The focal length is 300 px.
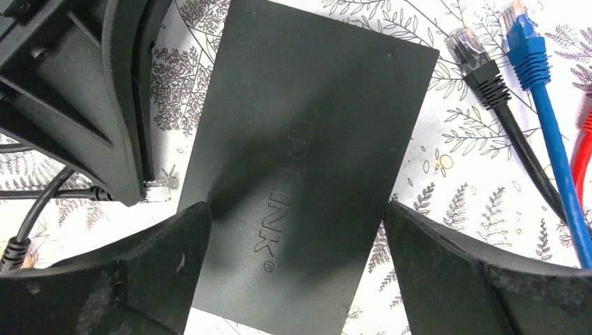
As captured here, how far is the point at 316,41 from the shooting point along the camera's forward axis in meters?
0.139

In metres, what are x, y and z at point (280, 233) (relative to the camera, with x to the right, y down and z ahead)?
(-0.009, 0.031, 0.150)

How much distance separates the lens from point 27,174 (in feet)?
0.607

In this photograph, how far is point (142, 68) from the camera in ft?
0.478

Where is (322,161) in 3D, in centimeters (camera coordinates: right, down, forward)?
(1.1, -0.4, 14.4)

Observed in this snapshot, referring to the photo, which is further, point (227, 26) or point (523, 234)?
point (523, 234)

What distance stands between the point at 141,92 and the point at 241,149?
0.057 m

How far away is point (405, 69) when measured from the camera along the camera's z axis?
13.7cm

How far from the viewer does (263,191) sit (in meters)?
0.148

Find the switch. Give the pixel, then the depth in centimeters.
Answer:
(307, 132), 14.3 centimeters

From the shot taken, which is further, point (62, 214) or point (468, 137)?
point (62, 214)

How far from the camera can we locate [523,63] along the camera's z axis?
0.469 feet

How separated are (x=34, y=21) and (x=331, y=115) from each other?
119 millimetres

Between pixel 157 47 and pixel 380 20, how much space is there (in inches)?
4.89

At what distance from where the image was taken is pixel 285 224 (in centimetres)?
14.9

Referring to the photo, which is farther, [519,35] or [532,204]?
[532,204]

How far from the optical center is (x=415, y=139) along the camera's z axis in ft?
0.541

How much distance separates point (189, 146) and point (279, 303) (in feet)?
0.328
